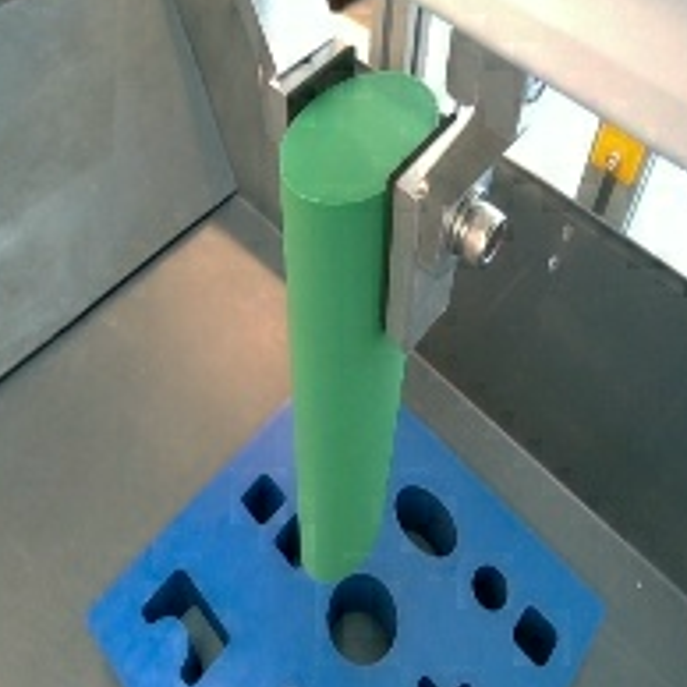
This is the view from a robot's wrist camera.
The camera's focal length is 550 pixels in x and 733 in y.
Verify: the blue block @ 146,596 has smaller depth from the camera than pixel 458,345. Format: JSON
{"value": true}
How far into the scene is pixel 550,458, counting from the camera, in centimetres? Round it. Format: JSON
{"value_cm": 44}
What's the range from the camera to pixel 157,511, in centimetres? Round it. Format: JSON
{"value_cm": 41}
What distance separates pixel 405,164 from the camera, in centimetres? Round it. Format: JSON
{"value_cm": 12}
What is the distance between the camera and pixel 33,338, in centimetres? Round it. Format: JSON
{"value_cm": 48}
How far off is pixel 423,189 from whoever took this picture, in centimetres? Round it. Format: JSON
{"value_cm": 11}
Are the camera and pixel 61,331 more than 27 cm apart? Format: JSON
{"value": true}
